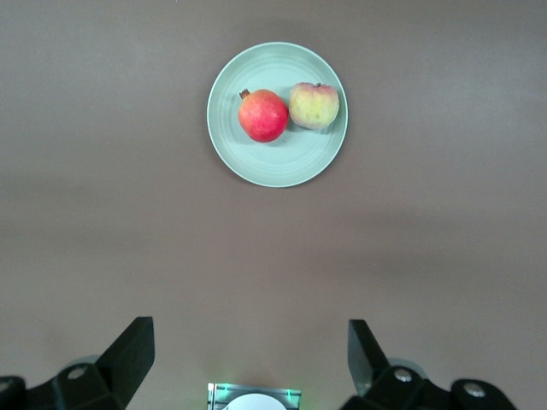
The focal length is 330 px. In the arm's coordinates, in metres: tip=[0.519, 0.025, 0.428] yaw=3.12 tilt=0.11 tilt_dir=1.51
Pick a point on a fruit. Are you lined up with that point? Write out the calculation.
Fruit: pixel (262, 114)
Where the gripper would land: (267, 187)
Error right in the image ≈ -0.004 m
Error up in the image ≈ 0.117 m
Image right, in the arm's axes = (cos(yaw), sin(yaw)) = (cos(3.12), sin(3.12)) = (-1.000, 0.022)
Image up, in the arm's axes = (-sin(yaw), cos(yaw)) = (-0.022, -1.000)
Move = error right × image right + error up × image up = -0.004 × (-1.000, 0.022) + 0.117 × (-0.022, -1.000) = (0.001, -0.117) m
New position = tip + move = (0.519, 0.025) + (0.001, -0.117) = (0.520, -0.092) m
Length of the move = √(0.001² + (-0.117)²) = 0.117 m
Lined up (within 0.02 m)? 0.117 ≥ 0.02, so no
